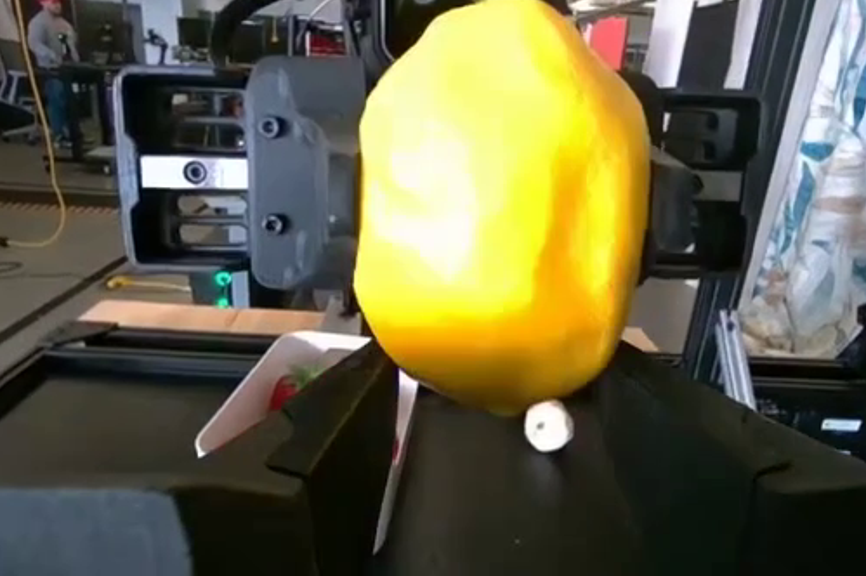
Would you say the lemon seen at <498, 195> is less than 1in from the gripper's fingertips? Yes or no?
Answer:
no
